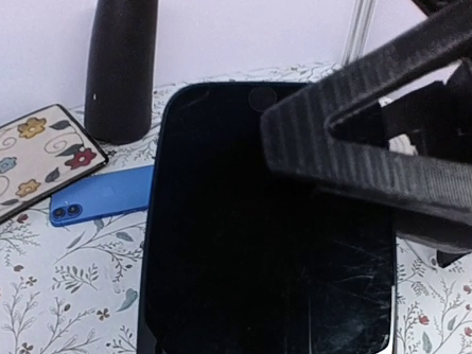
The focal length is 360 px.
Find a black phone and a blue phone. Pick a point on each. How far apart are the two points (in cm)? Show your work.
Black phone: at (265, 340), depth ~ 8.9 cm
Blue phone: at (119, 192), depth ~ 40.3 cm
Offset across the image ~ 18.2 cm
Depth offset = 40.3 - 8.9 = 31.4 cm
Straight-line distance = sqrt(offset across the image**2 + depth offset**2) = sqrt(18.2**2 + 31.4**2) = 36.3 cm
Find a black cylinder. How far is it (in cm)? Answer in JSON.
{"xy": [119, 93], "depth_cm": 41.1}
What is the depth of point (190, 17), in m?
0.53
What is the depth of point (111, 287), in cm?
32.7
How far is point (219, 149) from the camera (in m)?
0.10
